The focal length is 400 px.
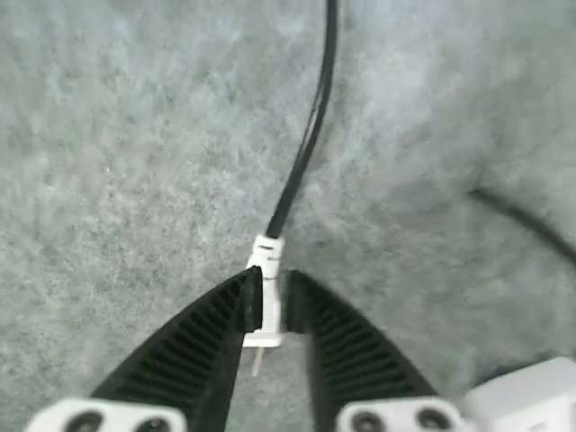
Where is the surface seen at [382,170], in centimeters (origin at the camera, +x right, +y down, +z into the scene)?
(2.9, -1.6, 13.9)

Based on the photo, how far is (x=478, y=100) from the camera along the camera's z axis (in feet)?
0.445

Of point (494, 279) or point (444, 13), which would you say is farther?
point (494, 279)

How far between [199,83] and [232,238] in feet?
0.170

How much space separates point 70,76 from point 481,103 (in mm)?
130

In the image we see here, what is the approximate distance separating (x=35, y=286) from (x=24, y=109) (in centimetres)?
5.9

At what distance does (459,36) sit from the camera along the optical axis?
0.425 ft

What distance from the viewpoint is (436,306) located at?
15.6 cm

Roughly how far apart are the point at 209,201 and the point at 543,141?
0.117 metres

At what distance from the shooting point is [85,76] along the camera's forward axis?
0.402ft

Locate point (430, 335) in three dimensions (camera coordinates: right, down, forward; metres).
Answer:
(0.052, 0.047, 0.160)

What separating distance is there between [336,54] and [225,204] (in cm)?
6.0

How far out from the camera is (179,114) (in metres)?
0.128

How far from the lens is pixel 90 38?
12.0cm

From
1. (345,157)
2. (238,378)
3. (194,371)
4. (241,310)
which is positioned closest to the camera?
(194,371)

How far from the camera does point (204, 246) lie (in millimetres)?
141

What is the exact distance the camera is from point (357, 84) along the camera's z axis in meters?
0.130

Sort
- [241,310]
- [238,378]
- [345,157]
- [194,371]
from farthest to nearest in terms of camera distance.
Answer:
[238,378]
[345,157]
[241,310]
[194,371]

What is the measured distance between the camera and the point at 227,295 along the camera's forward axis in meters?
0.112

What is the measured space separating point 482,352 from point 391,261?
5.7 cm

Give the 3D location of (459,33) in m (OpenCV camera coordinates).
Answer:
(0.051, -0.058, 0.129)

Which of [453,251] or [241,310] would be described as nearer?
[241,310]
